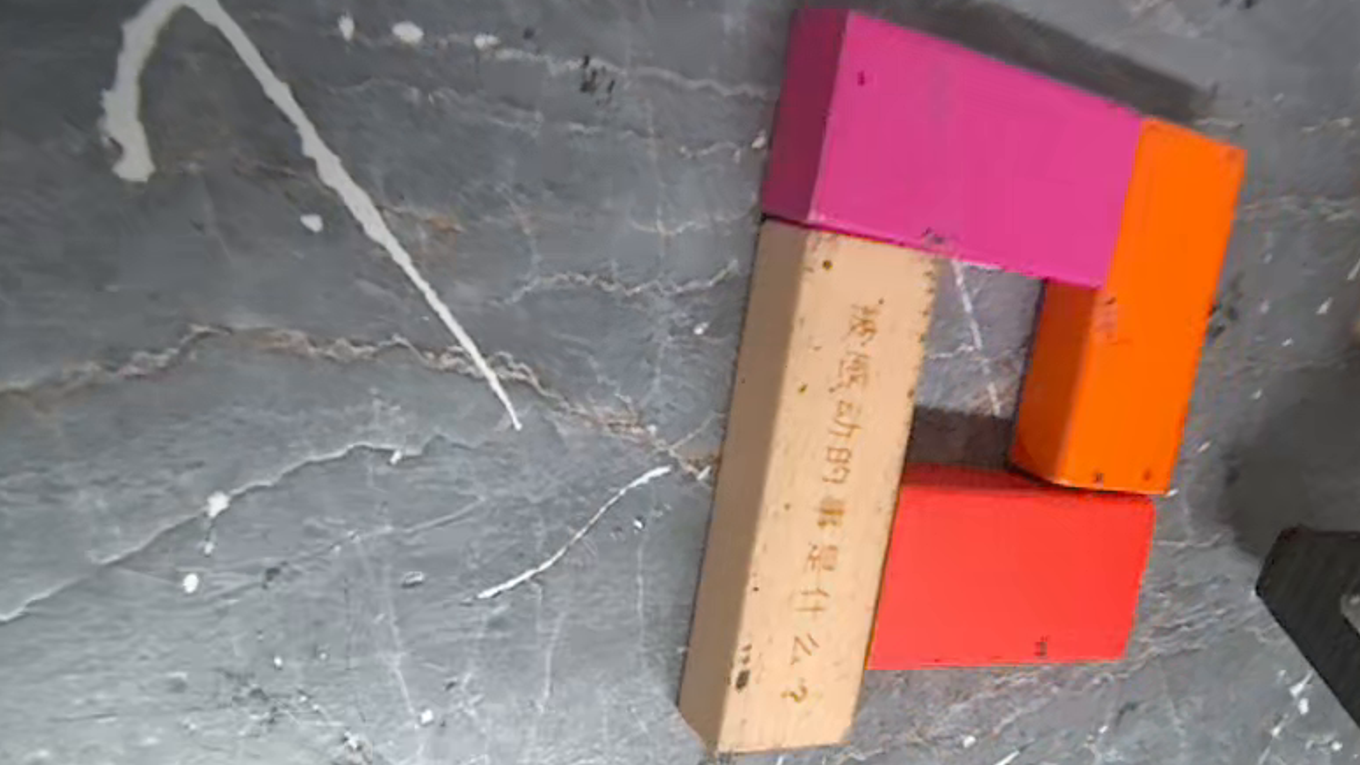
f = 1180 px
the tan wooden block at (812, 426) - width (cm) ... 2.8
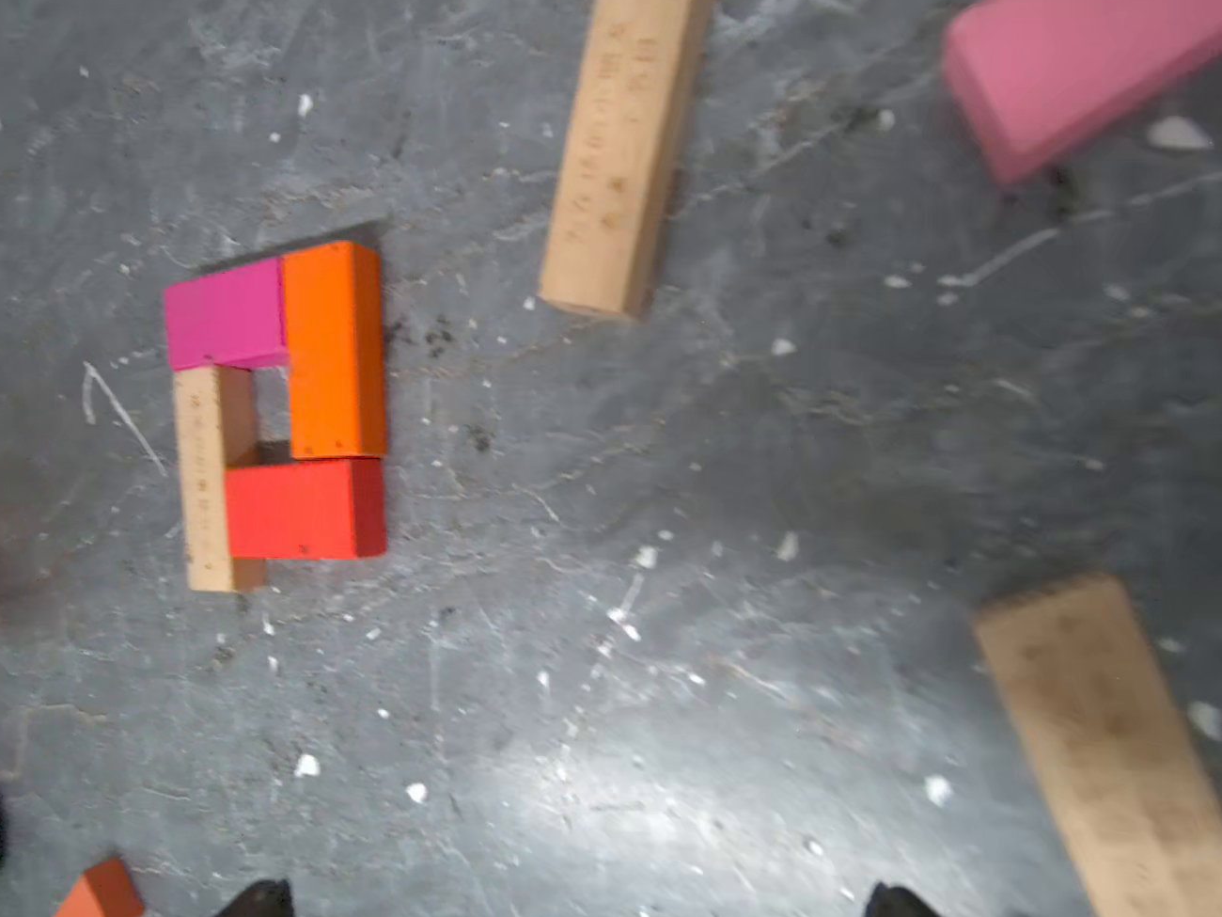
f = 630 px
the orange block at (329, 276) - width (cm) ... 3.1
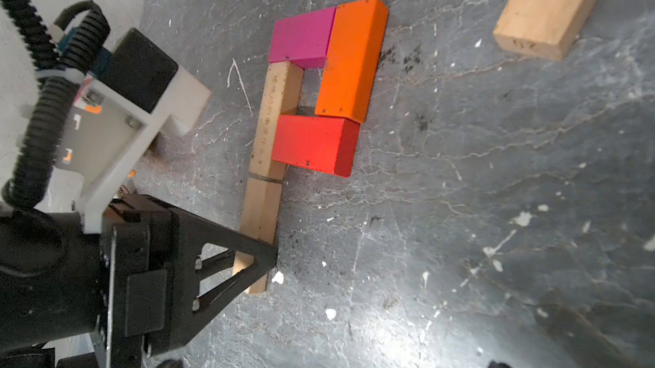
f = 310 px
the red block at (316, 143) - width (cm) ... 3.0
